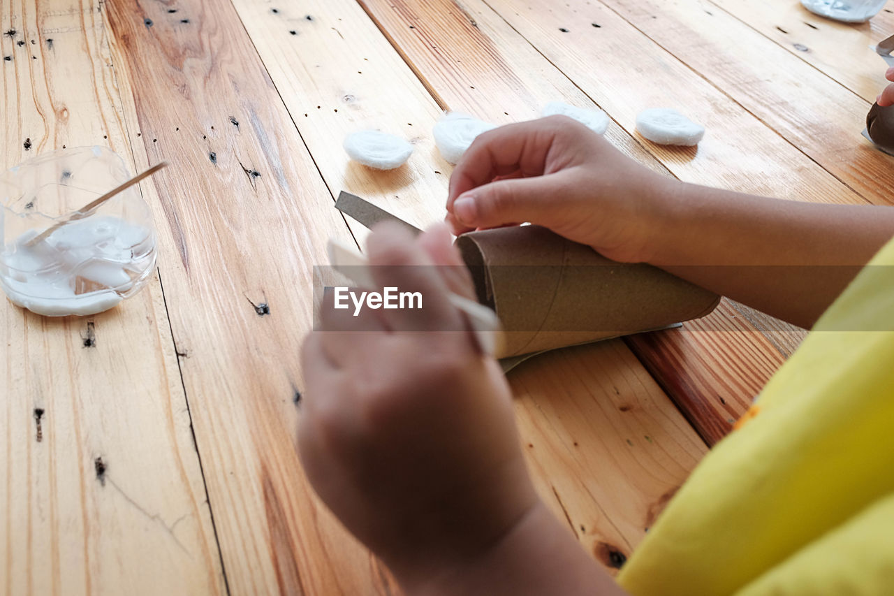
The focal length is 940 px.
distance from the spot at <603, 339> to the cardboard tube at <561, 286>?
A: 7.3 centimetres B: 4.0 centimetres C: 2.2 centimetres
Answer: B
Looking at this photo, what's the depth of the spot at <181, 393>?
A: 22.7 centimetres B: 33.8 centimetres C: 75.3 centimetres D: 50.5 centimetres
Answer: B
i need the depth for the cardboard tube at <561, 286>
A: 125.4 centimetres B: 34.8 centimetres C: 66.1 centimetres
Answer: B
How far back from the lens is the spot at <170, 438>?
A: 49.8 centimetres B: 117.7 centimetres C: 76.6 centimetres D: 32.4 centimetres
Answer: D
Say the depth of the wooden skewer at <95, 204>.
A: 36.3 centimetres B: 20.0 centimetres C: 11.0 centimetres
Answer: A
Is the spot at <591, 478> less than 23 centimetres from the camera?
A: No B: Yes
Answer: A
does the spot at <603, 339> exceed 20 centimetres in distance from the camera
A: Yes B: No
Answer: A
